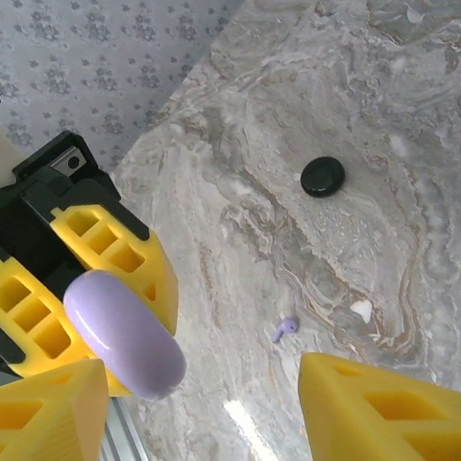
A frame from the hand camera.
1. If I pad the canvas so the black round puck ends up centred, which side needs the extra padding, right or left?
right
2. Would pulling the black round puck to the right bring it closer to the centre of the photo?
no
3. With x growing to the right, is centre_x minus the case @ column 122, row 331's x greater than zero?
yes
